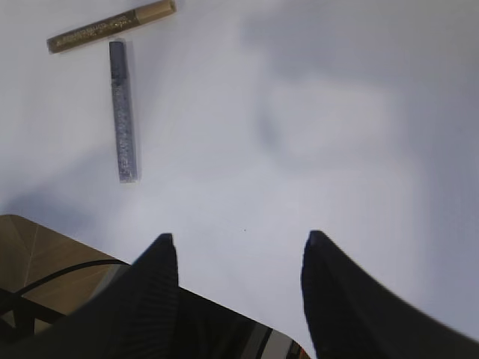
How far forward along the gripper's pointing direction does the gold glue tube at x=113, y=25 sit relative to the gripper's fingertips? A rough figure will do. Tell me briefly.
Approx. 0.26 m.
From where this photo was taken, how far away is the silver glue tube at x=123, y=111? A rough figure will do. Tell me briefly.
Depth: 0.34 m.
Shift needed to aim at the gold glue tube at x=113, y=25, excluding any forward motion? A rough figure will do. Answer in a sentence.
That's 0.11 m left and 0.05 m up.
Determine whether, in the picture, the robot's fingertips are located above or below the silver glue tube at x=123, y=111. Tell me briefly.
The robot's fingertips appear below the silver glue tube at x=123, y=111 in the picture.
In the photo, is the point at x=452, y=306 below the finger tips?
Yes.
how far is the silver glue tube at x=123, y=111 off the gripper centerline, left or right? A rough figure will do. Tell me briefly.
Should be 0.10 m left.
